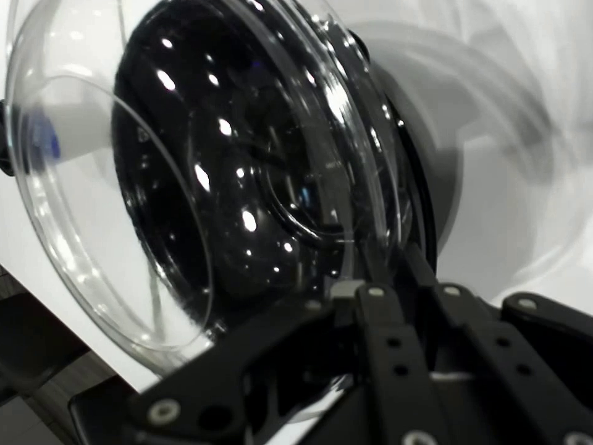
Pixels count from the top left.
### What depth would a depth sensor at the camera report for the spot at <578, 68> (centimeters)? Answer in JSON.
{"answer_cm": 22.6}

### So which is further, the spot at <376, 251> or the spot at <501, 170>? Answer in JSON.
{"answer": "spot at <501, 170>"}

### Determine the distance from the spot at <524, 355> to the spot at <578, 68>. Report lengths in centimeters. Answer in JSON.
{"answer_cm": 19.4}

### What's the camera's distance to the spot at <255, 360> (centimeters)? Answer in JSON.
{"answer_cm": 9.8}

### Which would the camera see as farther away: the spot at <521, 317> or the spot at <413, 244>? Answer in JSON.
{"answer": "spot at <413, 244>"}

